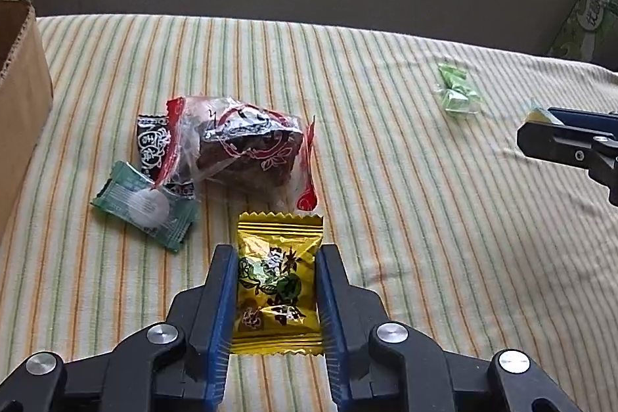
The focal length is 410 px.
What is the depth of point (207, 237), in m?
0.172
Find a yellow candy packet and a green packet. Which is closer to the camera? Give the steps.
Yellow candy packet: pixel (275, 245), depth ~ 11.3 cm
Green packet: pixel (165, 215), depth ~ 17.0 cm
Comparison: 11.3 < 17.0
Answer: yellow candy packet
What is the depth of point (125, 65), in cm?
23.3
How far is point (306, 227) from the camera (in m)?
0.118
